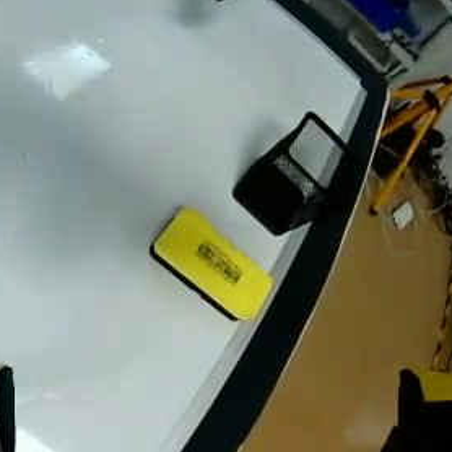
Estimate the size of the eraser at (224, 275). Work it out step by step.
Physical span ≈ 11.3 cm
Opposite edges: (165, 225), (262, 307)
Span in the image = √((262 − 165)² + (307 − 225)²) = 127 px
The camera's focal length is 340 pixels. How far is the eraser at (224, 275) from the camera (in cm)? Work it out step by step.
Distance = focal length × physical span / span in the image = 340 × 11.3 / 127 = 30.3 cm
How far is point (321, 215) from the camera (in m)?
0.41
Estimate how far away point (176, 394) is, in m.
0.27
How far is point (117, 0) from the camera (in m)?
0.39
